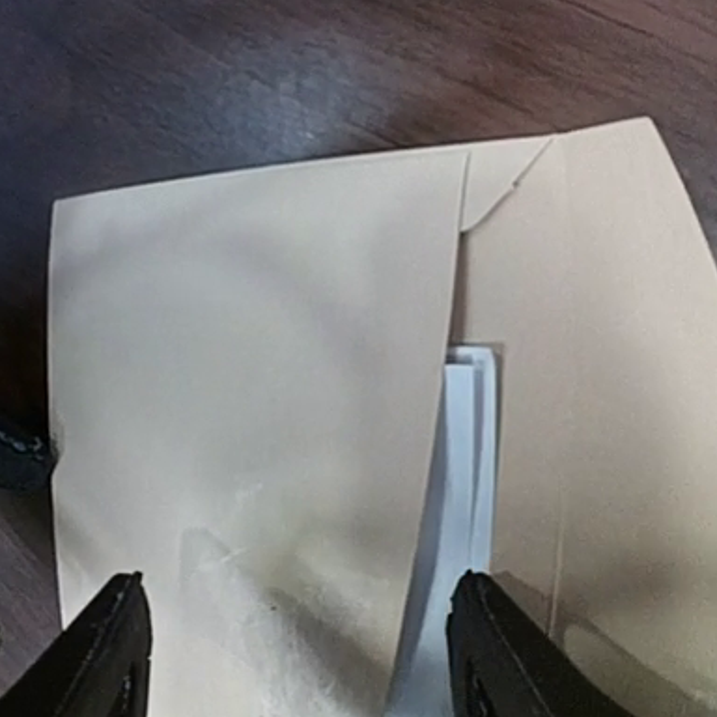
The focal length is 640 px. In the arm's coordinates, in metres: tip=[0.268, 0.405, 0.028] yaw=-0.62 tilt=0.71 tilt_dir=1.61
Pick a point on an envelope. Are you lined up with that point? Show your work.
Envelope: at (253, 323)
Going straight down, the gripper lands at: (331, 587)
Gap right in the image ≈ -0.014 m
Gap up in the image ≈ 0.048 m
Image right, in the arm's axes = (cos(yaw), sin(yaw)) = (cos(-0.62), sin(-0.62)) = (0.814, -0.581)
Image up, in the arm's axes = (-sin(yaw), cos(yaw)) = (0.581, 0.814)
Move = gap right × image right + gap up × image up = -0.014 × (0.814, -0.581) + 0.048 × (0.581, 0.814) = (0.016, 0.047) m
Target = tip + move = (0.268, 0.405) + (0.016, 0.047) = (0.284, 0.452) m
Length of the move = √(0.016² + 0.047²) = 0.050 m
Lined up (within 0.02 m)? 0.050 ≥ 0.02, so no
